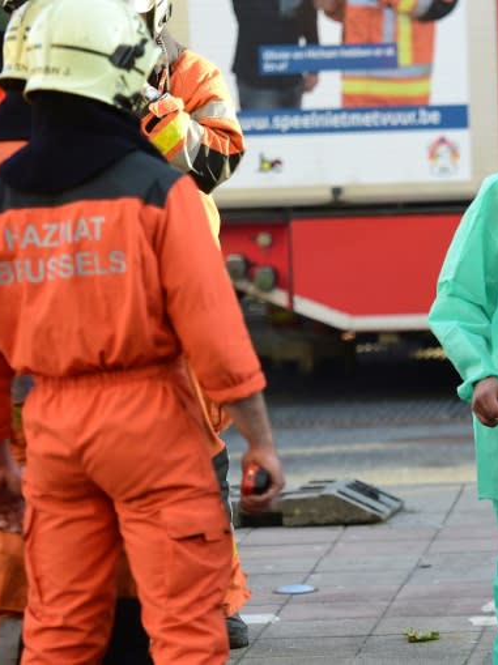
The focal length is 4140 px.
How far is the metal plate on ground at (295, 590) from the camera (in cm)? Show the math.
Edge pixels: (275, 590), (316, 589)
Real size ≈ 13.5 cm
Size in the image = √((316 - 275)² + (590 - 589)²) = 41 px
Distance from the camera = focal length · real size / size in the image = 4140 · 13.5 / 41 = 1363.2 cm
